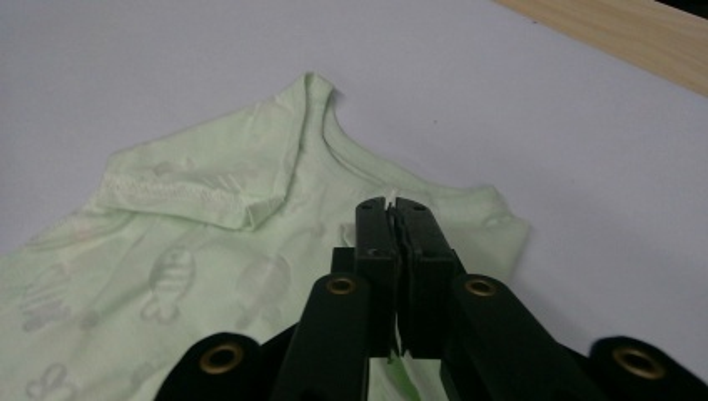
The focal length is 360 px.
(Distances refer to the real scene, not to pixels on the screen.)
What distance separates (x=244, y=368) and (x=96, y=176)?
0.196 meters

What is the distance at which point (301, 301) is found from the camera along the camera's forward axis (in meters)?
0.147

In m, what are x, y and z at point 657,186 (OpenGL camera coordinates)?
(0.139, 0.006, -0.165)

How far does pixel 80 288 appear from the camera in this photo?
0.162 m

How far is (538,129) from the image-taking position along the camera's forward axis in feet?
0.610

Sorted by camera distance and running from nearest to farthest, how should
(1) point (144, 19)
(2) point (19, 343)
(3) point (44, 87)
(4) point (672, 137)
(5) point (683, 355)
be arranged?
(5) point (683, 355) → (2) point (19, 343) → (4) point (672, 137) → (3) point (44, 87) → (1) point (144, 19)

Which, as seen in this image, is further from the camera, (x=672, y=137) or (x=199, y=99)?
(x=199, y=99)

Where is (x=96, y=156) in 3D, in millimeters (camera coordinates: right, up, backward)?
(-147, 25, -206)

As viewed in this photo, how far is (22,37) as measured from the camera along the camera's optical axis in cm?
27.2

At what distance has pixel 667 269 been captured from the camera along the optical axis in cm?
14.7

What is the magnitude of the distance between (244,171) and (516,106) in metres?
0.147

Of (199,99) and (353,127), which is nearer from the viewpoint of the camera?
(353,127)

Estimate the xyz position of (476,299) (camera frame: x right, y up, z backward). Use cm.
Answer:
(2.3, -1.8, -6.6)

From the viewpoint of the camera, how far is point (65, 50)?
0.259 metres

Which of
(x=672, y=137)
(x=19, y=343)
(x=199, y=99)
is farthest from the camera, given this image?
(x=199, y=99)

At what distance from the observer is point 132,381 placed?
0.141 metres

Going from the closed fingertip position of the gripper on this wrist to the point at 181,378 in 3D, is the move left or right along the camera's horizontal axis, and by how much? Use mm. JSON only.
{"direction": "left", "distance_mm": 34}

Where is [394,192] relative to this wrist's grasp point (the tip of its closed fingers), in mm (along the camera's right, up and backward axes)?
(10, 10, -52)

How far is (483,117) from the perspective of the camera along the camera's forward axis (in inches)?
7.61

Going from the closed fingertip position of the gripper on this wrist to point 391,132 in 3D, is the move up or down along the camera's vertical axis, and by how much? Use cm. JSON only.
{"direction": "up", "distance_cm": 4.3}

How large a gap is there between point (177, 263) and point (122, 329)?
0.034 metres

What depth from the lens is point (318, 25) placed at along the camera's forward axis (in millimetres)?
244

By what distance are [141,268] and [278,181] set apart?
0.235 ft

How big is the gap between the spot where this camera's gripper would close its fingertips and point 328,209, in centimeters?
5.8

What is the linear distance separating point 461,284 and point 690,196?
159 millimetres

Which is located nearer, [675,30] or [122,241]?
[122,241]

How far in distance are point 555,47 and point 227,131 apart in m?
0.196
